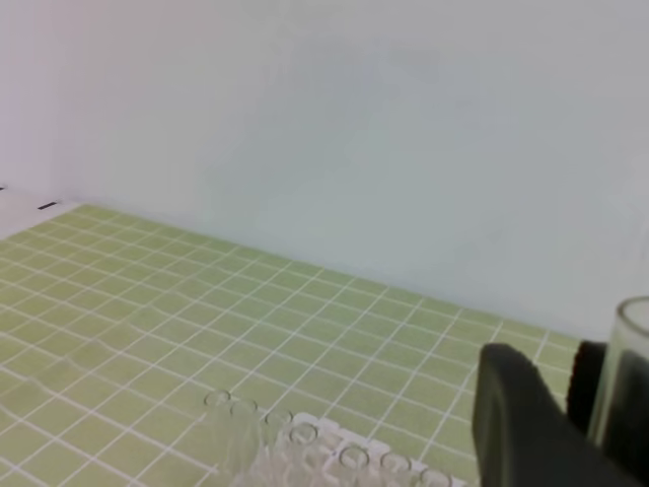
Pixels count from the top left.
Measured in 3D, the distance from point (432,257) to point (189,51) is 39.4 centimeters.
Looking at point (452,98) and point (115,284), the camera sits closer to point (452,98).
The range offset of point (189,51) beyond point (323,386) is 18.6 centimeters.
